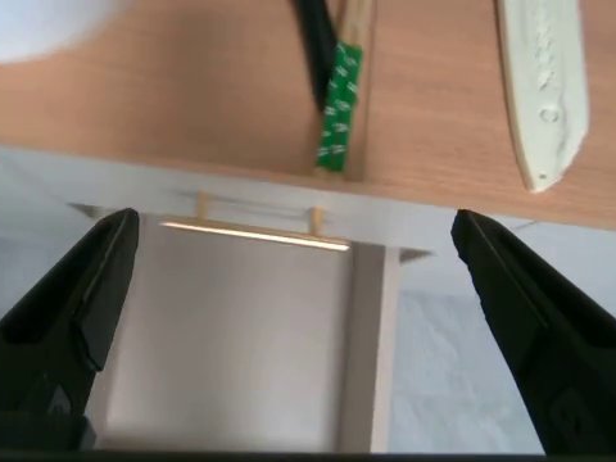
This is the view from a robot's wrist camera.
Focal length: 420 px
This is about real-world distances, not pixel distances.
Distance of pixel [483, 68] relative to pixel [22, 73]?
27 cm.
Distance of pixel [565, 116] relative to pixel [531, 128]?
3 cm.
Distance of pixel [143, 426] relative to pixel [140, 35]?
51 cm.
